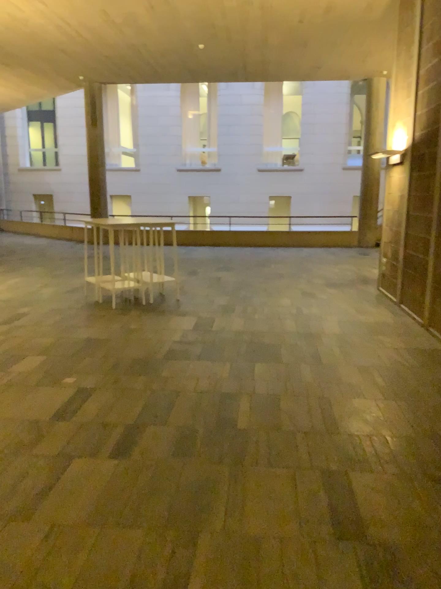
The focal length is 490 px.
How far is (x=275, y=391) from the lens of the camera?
155 inches

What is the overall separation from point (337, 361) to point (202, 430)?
1.84 meters

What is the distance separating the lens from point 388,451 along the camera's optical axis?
3057 mm

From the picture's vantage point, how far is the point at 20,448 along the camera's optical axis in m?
3.06

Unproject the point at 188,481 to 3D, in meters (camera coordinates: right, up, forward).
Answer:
(-0.17, -1.07, 2.72)

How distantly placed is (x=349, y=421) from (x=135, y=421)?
1493mm

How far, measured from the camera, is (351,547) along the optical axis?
2.21m

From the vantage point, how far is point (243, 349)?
196 inches

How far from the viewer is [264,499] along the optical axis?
2.56 m

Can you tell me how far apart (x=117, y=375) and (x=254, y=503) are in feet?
6.81

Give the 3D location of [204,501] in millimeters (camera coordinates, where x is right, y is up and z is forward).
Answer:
(-78, -1101, 2539)

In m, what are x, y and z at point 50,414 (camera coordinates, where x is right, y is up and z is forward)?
(-1.21, -0.90, 3.52)

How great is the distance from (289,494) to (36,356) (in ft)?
9.79

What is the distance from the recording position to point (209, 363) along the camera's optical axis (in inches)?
180

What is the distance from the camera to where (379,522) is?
239 cm

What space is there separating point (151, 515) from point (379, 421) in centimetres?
179

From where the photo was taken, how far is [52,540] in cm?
225
